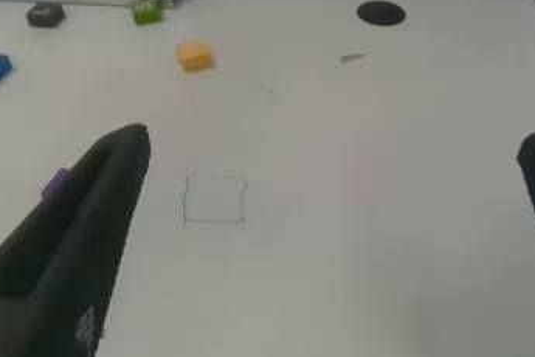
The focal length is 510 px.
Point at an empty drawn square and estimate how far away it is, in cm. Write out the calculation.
Position in the image: (214, 199)
Endpoints: (183, 199), (242, 199)
Size in pixels = 242 - 183 = 59 px
Actual size ≈ 4.7 cm
Distance from the camera = focal length × actual size / size in pixels = 510 × 4.7 / 59 = 40.6 cm
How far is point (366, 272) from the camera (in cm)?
35.8
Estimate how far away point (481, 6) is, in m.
0.63
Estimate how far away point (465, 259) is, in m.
0.37
